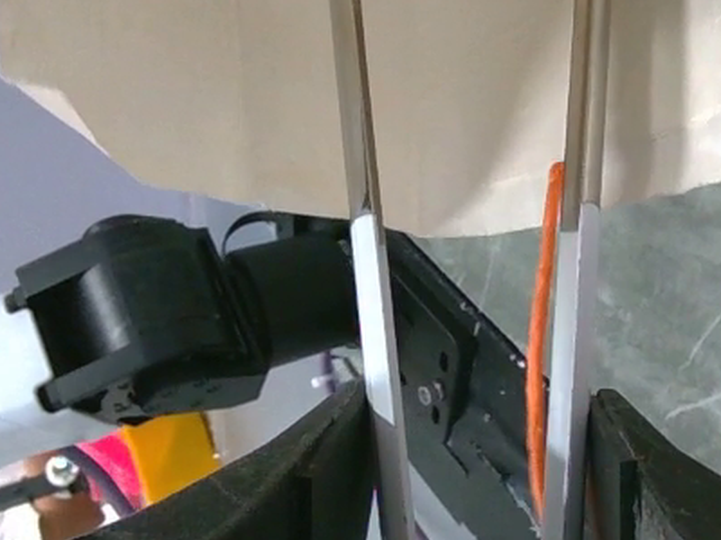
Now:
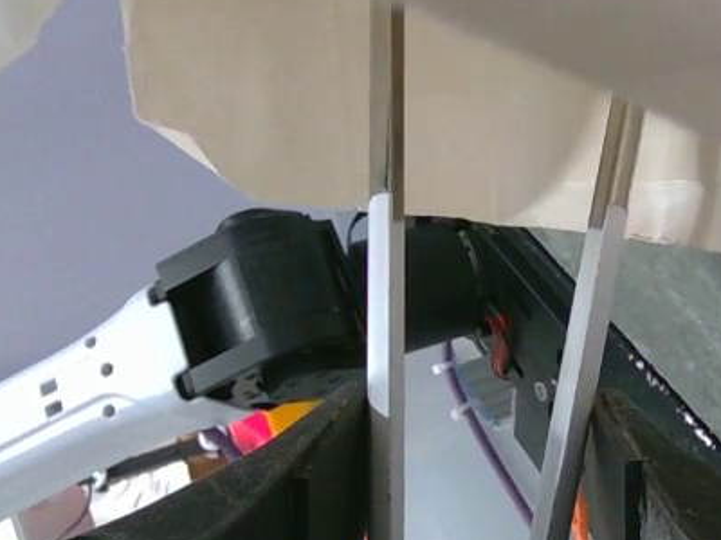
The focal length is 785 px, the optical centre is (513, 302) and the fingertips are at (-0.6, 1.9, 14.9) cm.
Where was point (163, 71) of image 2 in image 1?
[32, 29]
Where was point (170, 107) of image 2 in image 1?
[39, 64]
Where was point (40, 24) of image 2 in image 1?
out of view
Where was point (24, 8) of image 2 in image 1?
out of view
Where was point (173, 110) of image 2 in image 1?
[43, 68]
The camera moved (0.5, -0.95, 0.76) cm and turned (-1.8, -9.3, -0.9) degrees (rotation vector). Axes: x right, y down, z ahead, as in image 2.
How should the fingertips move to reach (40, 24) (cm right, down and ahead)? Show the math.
Same point in image 1: out of view, so can't triangulate
Estimated depth ≈ 13.9 cm
Right of the camera = (x - centre x) * depth / focal length = (40 - 513) * 13.9 / 785 = -8.4 cm
Down from the camera = (y - centre y) * depth / focal length = (24 - 302) * 13.9 / 785 = -4.9 cm
Offset = (right, down, depth) - fingertips = (-8.4, -4.9, 13.9) - (-0.6, 1.9, 14.9) = (-7.8, -6.8, -1.0) cm
Would the fingertips close on that exact spot? no
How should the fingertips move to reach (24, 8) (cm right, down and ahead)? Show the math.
Same point in image 1: out of view, so can't triangulate
Estimated depth ≈ 13.6 cm
Right of the camera ≈ -8.6 cm
Down from the camera ≈ -5.2 cm
Offset = (right, down, depth) - fingertips = (-8.6, -5.2, 13.6) - (-0.6, 1.9, 14.9) = (-8.0, -7.1, -1.3) cm
Would the fingertips close on that exact spot? no
